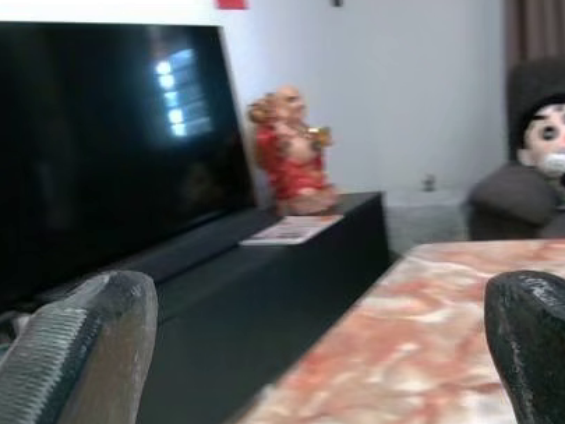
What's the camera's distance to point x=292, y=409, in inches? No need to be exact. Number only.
17

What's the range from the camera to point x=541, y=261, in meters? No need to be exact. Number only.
0.64

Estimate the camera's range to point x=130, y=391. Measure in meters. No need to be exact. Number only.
0.08

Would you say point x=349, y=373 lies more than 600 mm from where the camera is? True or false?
false

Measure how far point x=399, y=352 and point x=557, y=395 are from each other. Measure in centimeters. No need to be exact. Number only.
43

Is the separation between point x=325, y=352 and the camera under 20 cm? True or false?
false

